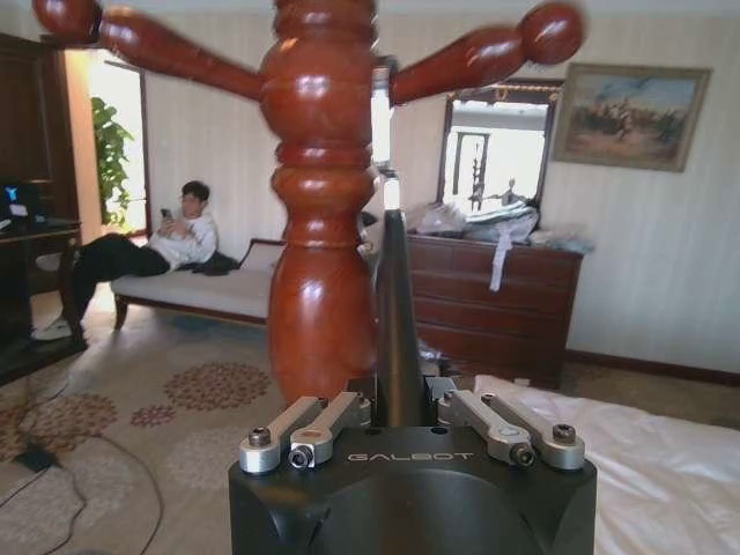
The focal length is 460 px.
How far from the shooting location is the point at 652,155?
9.563ft

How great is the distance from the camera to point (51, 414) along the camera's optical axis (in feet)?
7.346

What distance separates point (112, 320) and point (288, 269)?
3696 mm

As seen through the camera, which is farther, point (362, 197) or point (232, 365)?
point (232, 365)

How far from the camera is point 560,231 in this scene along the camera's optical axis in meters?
2.845

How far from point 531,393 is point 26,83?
14.172ft

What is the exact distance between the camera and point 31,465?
1.886 m

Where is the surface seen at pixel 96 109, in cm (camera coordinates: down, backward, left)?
(-160.5, -414.6, 253.4)

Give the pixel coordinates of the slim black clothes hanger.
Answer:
(391, 313)

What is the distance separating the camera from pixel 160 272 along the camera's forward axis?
132.35 inches

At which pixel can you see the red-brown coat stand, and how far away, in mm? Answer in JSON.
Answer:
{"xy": [318, 289], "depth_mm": 313}

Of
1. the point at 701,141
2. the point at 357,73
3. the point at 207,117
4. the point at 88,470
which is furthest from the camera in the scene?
the point at 207,117

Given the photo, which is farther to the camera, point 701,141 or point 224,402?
point 701,141

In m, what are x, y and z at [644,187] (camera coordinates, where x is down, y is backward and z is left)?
(-0.632, -2.976, -1.787)

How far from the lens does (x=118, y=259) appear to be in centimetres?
315.6

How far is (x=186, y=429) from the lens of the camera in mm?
2202

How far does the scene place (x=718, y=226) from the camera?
9.618ft

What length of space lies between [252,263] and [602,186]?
8.518 feet

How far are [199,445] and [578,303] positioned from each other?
2.614m
